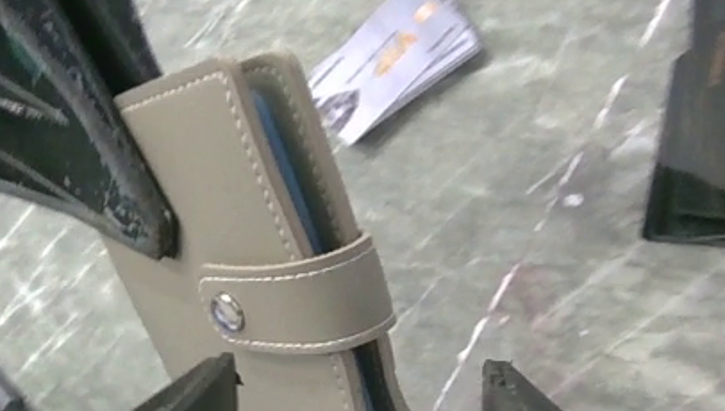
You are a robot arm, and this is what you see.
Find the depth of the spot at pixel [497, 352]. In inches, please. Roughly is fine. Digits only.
13

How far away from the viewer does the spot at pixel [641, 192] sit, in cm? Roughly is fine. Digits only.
33

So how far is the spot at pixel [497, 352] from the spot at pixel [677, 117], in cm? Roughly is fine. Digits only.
13

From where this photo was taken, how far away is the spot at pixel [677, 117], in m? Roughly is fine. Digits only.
0.33

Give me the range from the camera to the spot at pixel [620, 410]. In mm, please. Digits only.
301

